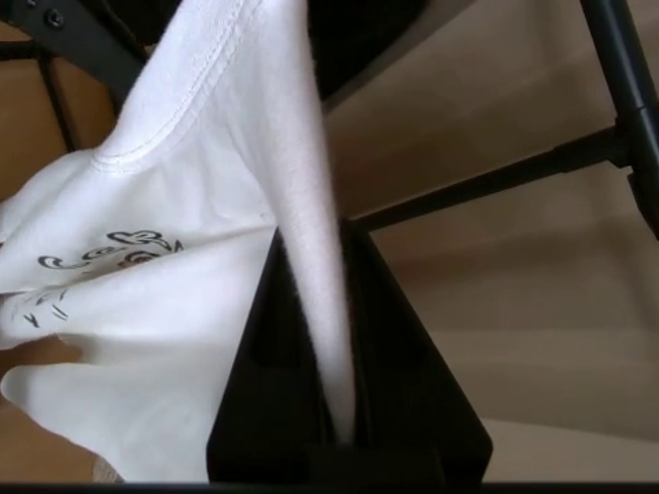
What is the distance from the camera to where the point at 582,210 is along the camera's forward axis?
0.548 metres

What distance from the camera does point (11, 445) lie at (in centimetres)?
92.3

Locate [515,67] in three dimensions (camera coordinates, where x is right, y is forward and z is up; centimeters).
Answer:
(22.4, 55.1, 21.7)

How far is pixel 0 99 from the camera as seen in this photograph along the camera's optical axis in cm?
98.2

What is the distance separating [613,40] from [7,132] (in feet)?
3.873

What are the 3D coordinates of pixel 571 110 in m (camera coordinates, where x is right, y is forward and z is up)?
(0.274, 0.522, 0.155)

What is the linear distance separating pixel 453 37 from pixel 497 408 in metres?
0.585

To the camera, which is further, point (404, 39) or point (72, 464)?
point (72, 464)

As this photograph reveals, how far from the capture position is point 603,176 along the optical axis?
1.717 feet

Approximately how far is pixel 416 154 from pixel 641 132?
16.38 inches

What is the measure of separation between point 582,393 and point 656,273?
20.4 cm

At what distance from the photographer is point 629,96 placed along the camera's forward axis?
299mm

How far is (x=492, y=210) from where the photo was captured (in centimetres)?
63.9

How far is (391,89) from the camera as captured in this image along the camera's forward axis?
2.285ft

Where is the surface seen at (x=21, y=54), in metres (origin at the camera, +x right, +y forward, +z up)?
(-0.759, 1.012, 0.478)

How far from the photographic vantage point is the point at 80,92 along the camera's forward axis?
1.101 meters

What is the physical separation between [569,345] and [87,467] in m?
1.065

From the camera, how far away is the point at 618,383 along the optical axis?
58.0cm

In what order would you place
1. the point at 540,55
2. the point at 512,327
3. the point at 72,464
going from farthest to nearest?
the point at 72,464
the point at 512,327
the point at 540,55

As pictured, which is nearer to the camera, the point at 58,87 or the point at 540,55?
the point at 540,55

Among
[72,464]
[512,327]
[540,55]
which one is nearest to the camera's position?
[540,55]

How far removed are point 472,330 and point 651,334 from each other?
9.75 inches

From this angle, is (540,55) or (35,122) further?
(35,122)
